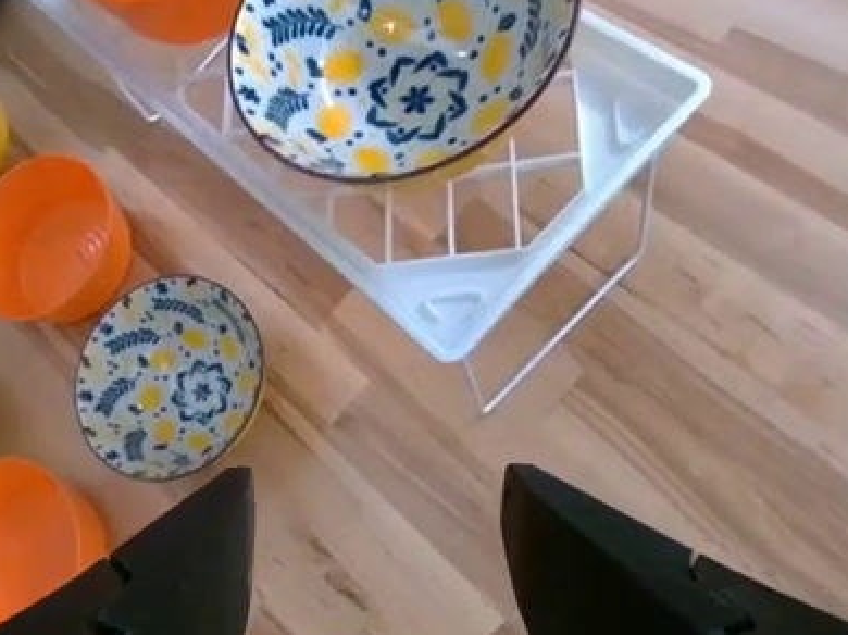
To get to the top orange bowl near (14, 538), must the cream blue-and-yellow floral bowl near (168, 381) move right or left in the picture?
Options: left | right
left

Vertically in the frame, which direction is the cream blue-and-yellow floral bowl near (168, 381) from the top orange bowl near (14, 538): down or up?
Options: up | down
up

